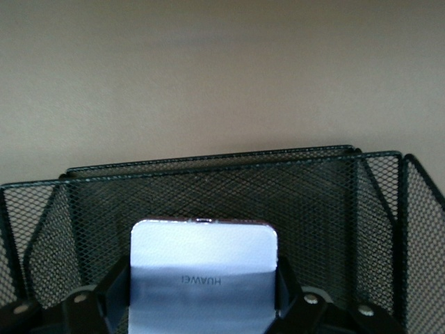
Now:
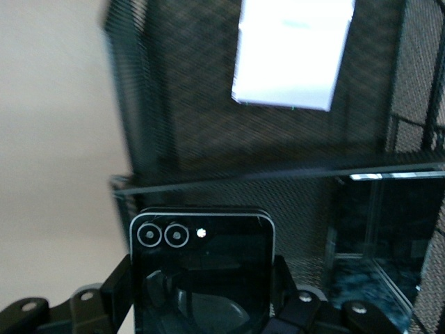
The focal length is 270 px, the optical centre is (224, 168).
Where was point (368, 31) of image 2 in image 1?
[317, 208]
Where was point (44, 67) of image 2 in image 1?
out of view
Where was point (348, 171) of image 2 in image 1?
moved
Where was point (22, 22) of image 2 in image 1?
out of view
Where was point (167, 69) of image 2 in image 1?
[85, 253]
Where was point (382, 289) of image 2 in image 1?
out of view
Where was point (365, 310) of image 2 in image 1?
on the gripper
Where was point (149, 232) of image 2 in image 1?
moved
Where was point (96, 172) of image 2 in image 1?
out of view
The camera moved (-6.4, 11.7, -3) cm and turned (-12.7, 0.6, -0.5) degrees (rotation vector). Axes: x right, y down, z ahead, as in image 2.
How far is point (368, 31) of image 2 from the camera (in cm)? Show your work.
Match in image 1: (317, 208)
Lens distortion: small
Corrected for the turn = (317, 208) rotated by (12.7, -0.6, 0.5) degrees = (313, 149)
Disparity in y = 149 - 31 = 118 px
Pixels from centre = 149 - 168 = -19 px
Depth = (focal length × move down - pixels from centre × move ahead) / disparity = (270 × 11.7 - (-19) × (-3)) / 118 = (3159 - 57) / 118 = 3102 / 118 = 26.3 cm
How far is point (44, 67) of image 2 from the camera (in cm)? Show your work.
Match in image 1: out of view, so can't triangulate
Depth ≈ 26.6 cm
